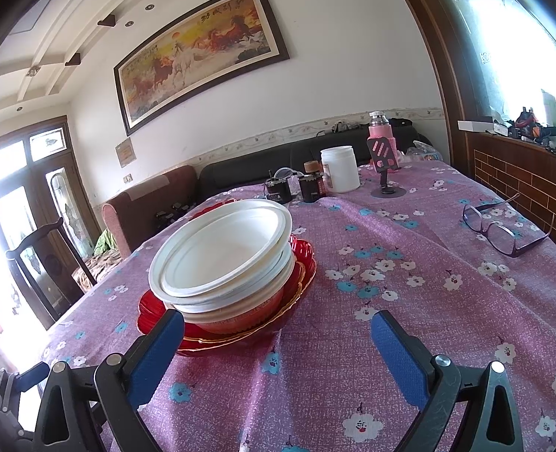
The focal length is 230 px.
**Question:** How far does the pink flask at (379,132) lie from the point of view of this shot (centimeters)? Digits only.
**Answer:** 56.4

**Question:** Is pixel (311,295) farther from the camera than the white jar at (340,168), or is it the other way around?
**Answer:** white jar at (340,168)

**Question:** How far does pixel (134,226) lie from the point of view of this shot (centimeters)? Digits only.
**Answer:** 133.2

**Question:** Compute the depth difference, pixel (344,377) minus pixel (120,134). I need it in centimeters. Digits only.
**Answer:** -194.2

